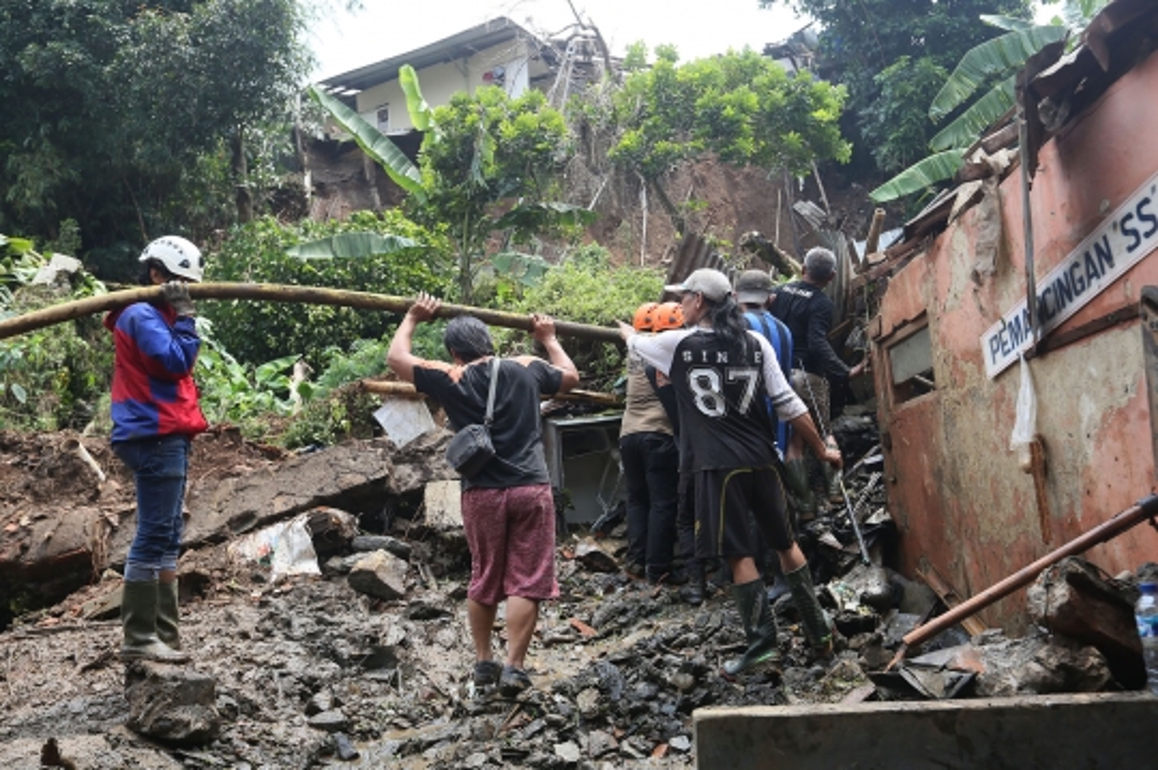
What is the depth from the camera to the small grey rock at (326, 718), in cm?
482.6
